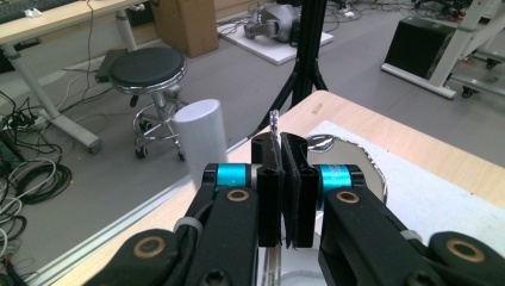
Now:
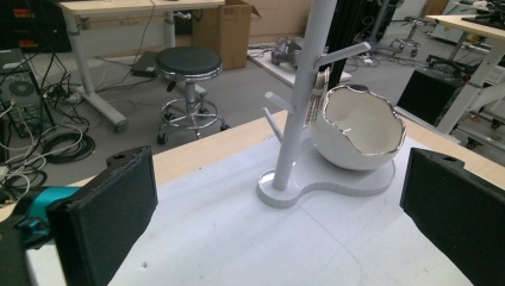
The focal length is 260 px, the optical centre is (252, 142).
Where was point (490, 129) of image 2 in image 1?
[485, 70]
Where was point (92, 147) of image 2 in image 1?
[69, 176]
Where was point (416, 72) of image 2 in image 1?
[401, 23]
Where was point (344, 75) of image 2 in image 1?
[325, 37]
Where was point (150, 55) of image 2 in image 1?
[114, 54]
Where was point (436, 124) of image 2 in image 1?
[428, 77]
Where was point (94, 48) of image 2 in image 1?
[44, 66]
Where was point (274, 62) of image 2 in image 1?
[248, 36]
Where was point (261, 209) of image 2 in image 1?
out of view
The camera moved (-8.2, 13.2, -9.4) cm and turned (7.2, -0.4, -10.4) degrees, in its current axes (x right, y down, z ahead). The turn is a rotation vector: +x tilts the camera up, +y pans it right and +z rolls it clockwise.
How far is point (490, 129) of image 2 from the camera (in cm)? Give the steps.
Match in image 1: (485, 70)
Lens distortion: small
Corrected for the turn = (485, 70) rotated by (-7.2, 0.4, 10.4) degrees = (491, 146)
Disparity in y = 146 - 129 = 17 px
Pixels from centre = 146 - 142 = 4 px
Depth = (focal length * move down - pixels from centre * move ahead) / disparity = (260 * 13.2 - 4 * (-9.4)) / 17 = (3432 - (-37.6)) / 17 = 3469.6 / 17 = 204.1 cm
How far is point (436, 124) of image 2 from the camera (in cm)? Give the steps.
Match in image 1: (428, 77)
Lens distortion: small
Corrected for the turn = (428, 77) rotated by (-7.2, 0.4, 10.4) degrees = (434, 143)
Disparity in y = 143 - 124 = 19 px
Pixels from centre = 143 - 142 = 1 px
Depth = (focal length * move down - pixels from centre * move ahead) / disparity = (260 * 13.2 - 1 * (-9.4)) / 19 = (3432 - (-9.4)) / 19 = 3441.4 / 19 = 181.1 cm
